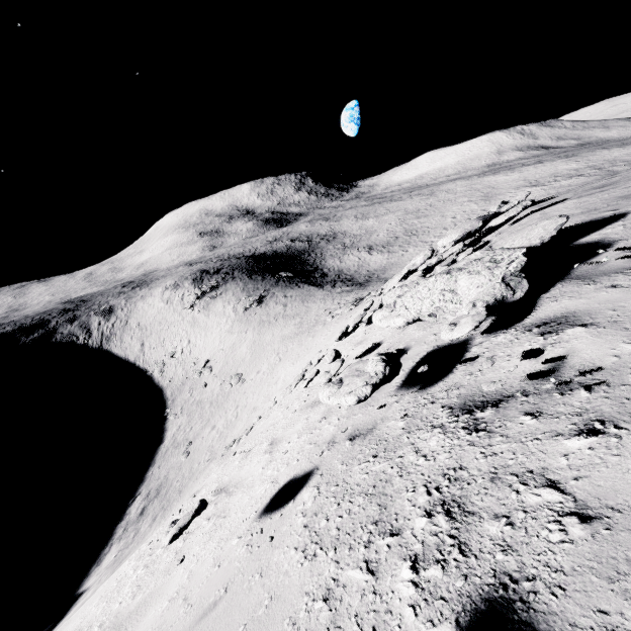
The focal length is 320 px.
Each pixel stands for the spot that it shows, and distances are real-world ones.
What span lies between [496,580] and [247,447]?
6297mm

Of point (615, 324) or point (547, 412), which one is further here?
point (615, 324)

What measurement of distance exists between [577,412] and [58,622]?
28740mm

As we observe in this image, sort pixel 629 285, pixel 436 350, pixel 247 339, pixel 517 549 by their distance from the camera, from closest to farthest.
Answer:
pixel 517 549 → pixel 629 285 → pixel 436 350 → pixel 247 339

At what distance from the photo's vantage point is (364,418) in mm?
3987

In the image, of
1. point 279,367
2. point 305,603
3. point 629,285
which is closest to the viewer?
point 305,603

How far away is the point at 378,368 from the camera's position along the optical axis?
3.36 meters

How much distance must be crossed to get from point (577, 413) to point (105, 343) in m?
72.9

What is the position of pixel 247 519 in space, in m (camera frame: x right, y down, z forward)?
(-0.77, 2.29, 3.64)

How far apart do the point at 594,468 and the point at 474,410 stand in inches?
41.5

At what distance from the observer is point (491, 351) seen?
10.7 feet

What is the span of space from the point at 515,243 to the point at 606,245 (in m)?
1.03

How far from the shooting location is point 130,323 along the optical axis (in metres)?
63.6

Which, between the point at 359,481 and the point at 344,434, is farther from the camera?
the point at 344,434

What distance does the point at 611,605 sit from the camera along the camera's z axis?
1076 millimetres

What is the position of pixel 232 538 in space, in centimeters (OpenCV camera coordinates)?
(-90, 238, 346)

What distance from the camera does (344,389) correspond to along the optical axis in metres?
3.46

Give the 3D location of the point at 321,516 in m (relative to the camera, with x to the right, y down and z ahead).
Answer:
(0.04, 1.68, 2.70)

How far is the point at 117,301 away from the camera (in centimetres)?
7032

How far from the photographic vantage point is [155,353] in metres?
58.2

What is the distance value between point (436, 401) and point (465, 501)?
52.0 inches

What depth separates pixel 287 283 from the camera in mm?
62430

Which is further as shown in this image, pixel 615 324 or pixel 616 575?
pixel 615 324
